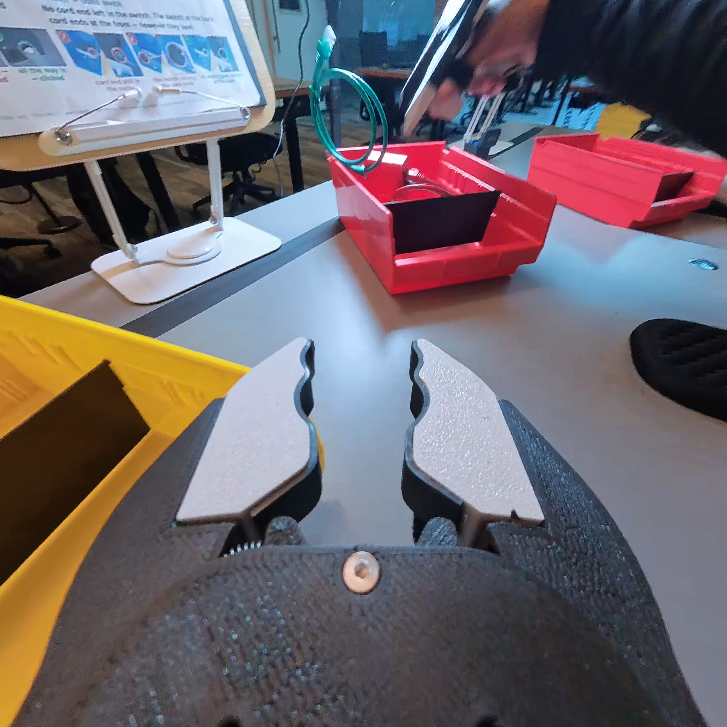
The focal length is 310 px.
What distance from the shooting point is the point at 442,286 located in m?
0.398

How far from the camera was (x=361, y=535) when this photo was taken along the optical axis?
0.202 meters

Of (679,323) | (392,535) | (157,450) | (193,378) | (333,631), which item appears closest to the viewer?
(333,631)

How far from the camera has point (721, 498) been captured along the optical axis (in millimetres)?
221

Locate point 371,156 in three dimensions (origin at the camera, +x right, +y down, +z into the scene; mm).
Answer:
(13, -326, 480)

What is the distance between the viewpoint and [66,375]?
0.236m

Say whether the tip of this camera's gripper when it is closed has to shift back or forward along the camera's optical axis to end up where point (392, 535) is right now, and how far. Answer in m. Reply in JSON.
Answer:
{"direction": "forward", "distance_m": 0.058}

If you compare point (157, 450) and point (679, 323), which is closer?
point (157, 450)

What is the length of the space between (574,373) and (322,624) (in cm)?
34.0

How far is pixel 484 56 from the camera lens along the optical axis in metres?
0.340

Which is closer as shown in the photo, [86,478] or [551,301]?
[86,478]

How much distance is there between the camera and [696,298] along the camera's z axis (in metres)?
0.400

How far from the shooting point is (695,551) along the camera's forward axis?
0.649ft

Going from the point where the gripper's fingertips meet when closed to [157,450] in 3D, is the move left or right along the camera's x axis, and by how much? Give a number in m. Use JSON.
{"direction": "left", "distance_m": 0.161}

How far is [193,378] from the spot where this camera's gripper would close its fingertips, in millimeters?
108

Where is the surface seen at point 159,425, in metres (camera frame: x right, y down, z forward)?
(-0.159, 0.048, 0.238)

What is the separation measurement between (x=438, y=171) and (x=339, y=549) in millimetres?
646

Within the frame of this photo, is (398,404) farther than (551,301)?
No

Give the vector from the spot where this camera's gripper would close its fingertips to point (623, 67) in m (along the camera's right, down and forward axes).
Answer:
(0.242, -0.267, 0.140)

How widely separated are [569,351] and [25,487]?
449mm

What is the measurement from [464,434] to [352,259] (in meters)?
0.416

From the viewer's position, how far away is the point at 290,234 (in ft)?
1.670

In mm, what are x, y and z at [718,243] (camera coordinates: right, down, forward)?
(626, -212, 538)

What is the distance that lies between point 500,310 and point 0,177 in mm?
1661

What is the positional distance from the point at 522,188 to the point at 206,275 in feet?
1.399

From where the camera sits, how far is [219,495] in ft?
0.214

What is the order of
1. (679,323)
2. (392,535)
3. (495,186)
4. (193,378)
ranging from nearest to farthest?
(193,378), (392,535), (679,323), (495,186)
